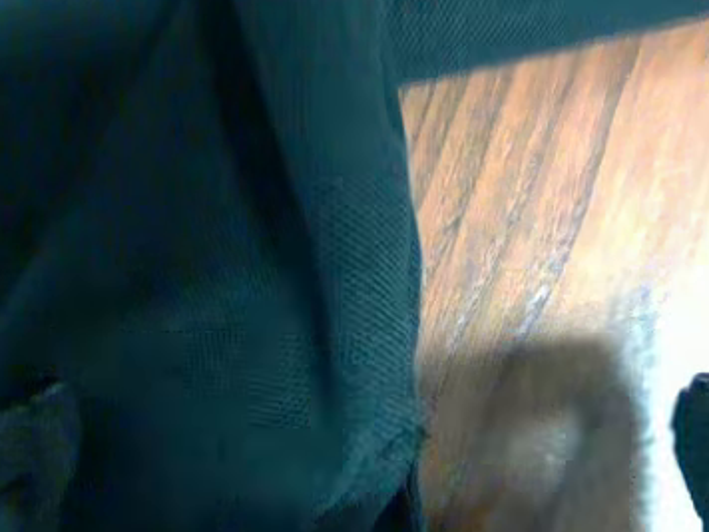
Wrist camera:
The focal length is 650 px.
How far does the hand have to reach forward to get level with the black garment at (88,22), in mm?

About 43 millimetres.

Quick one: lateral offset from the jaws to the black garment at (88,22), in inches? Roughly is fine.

Something like 2 inches left.

